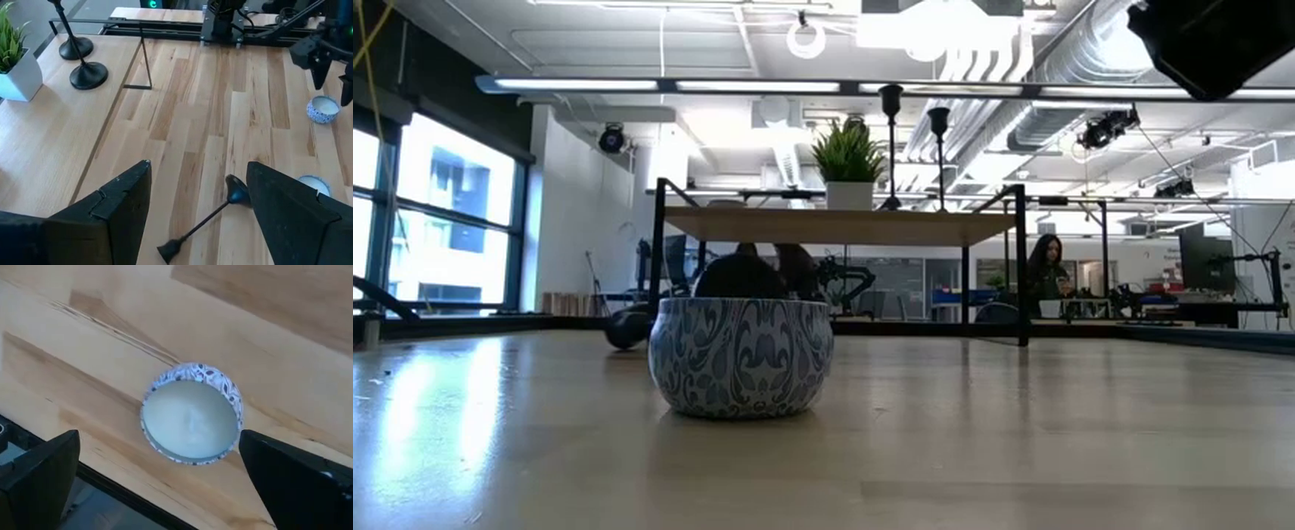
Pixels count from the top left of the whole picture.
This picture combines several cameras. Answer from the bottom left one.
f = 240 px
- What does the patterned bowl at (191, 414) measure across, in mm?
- around 59 millimetres
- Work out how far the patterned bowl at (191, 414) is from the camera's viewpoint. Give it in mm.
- around 147 millimetres
